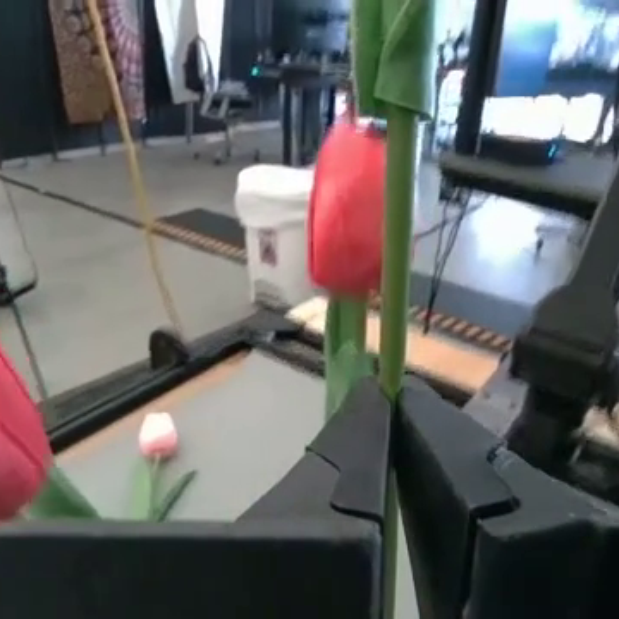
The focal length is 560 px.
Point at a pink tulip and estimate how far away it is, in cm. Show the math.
Pixel: (157, 439)
Opposite edges: (159, 413), (159, 459)
Size in the image = 459 - 413 = 46 px
Physical size ≈ 4.3 cm
Distance from the camera = focal length * physical size / size in the image = 560 * 4.3 / 46 = 52.3 cm
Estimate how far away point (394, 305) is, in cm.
9.9
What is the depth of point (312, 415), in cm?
56.5
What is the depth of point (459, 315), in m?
2.60
